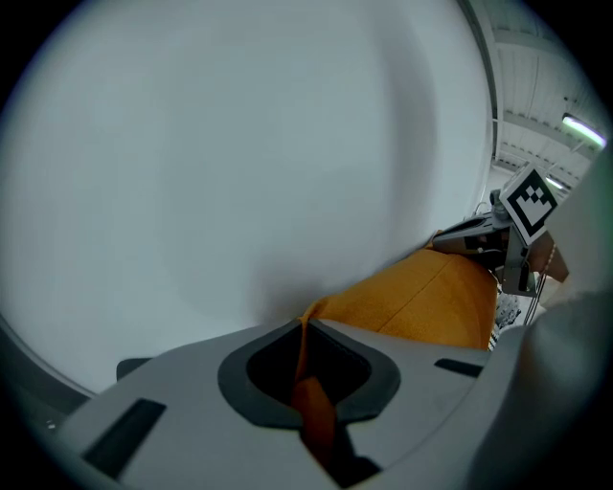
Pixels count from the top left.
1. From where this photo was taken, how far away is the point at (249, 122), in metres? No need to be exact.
0.10 metres
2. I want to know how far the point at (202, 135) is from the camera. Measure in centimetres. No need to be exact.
9 centimetres
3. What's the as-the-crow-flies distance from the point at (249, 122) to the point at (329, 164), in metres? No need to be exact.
0.09 metres
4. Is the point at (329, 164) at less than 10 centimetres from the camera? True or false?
false
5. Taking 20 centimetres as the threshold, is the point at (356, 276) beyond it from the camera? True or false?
true
